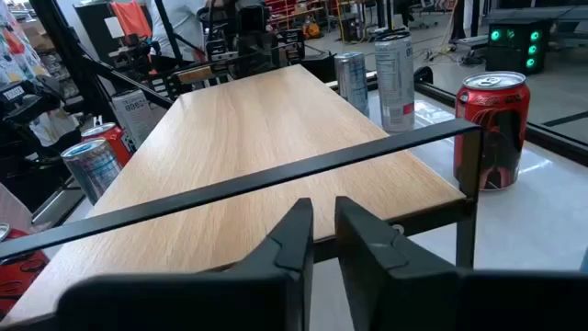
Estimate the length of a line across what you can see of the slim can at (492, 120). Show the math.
Real size ≈ 13.0 cm
Edges: (492, 72), (492, 189)
Size in the image = 189 - 72 = 117 px
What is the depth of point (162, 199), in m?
0.118
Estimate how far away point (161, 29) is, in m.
2.083
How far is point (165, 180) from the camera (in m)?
0.199
